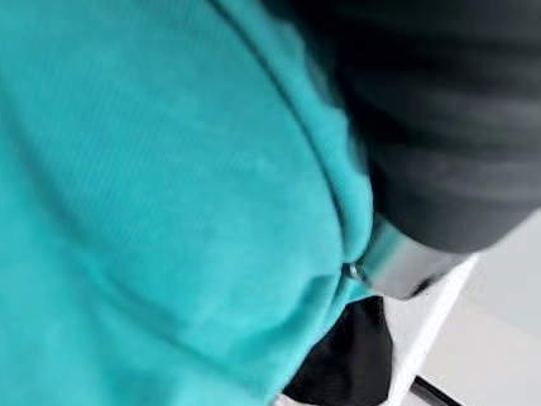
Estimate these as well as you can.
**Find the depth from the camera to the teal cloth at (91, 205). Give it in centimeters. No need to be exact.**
7 cm

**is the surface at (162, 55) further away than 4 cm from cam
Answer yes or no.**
yes

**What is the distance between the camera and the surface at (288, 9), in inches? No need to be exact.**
3 in

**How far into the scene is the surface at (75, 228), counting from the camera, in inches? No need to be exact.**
3 in

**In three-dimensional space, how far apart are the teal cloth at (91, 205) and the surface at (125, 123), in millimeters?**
16 mm

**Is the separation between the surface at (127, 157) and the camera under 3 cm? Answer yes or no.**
no

